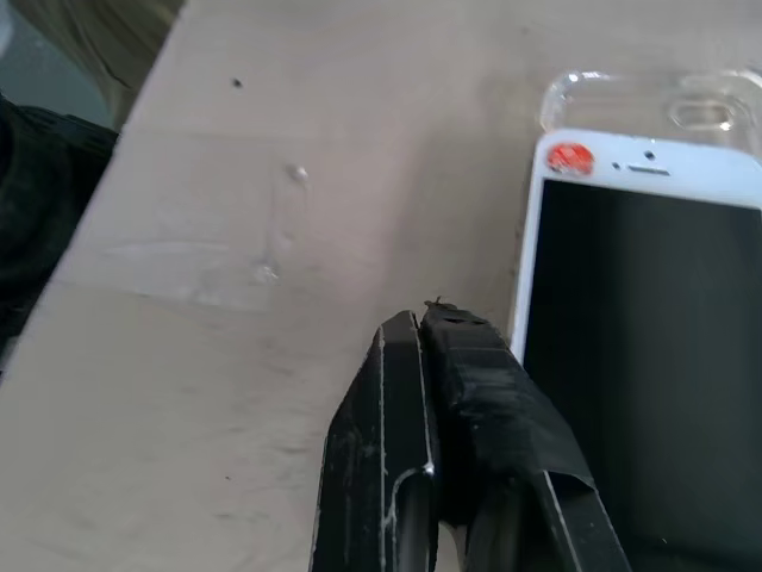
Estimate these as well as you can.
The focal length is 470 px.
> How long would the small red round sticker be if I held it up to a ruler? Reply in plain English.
Around 1.2 centimetres, longest side.
